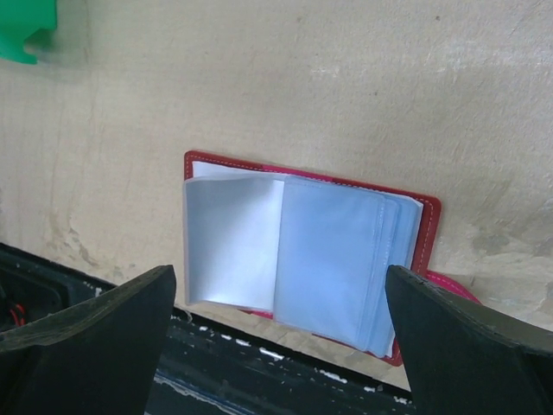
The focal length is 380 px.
Q1. How far does the red card holder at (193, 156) sit to either side of the jaws? Reply in plain English.
A1. 56 mm left or so.

Q2. How far is the red card holder beyond where the jaws currently end, along the gripper axis? Reply in plain English.
A2. Something like 112 mm.

